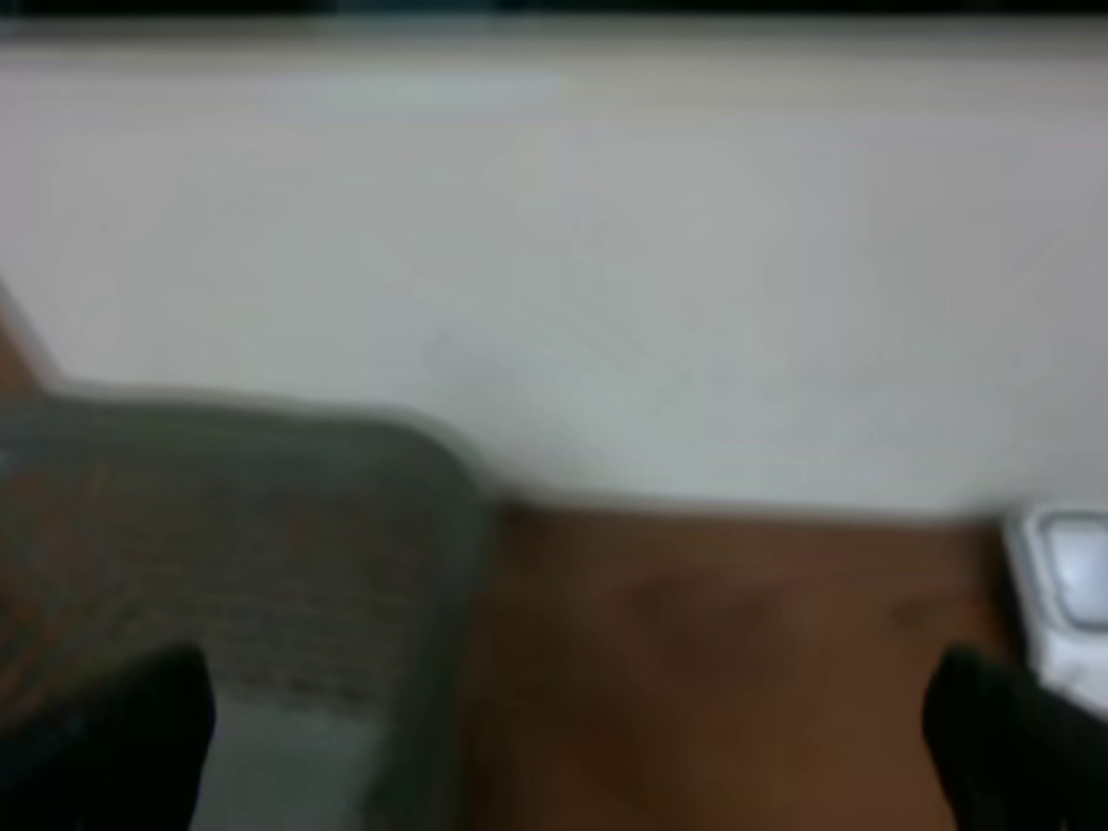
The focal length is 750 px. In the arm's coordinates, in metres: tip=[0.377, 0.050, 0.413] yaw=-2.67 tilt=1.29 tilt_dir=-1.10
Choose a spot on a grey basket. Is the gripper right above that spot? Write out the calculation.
Grey basket: at (63, 534)
Going straight down, the gripper lands: below the picture
Offset right in the picture: about -0.277 m
Offset up in the picture: about 0.210 m
Picture right, in the arm's axes = (cos(yaw), sin(yaw)) = (cos(-2.67), sin(-2.67)) = (-0.891, -0.454)
Picture up, in the arm's axes = (-sin(yaw), cos(yaw)) = (0.454, -0.891)
Move = offset right * picture right + offset up * picture up = -0.277 * (-0.891, -0.454) + 0.210 * (0.454, -0.891) = (0.342, -0.061) m
Target = tip + move = (0.377, 0.050) + (0.342, -0.061) = (0.719, -0.011) m
Length of the move = sqrt(0.342^2 + (-0.061)^2) = 0.347 m
Lined up (within 0.02 m)? 0.347 >= 0.02, so no
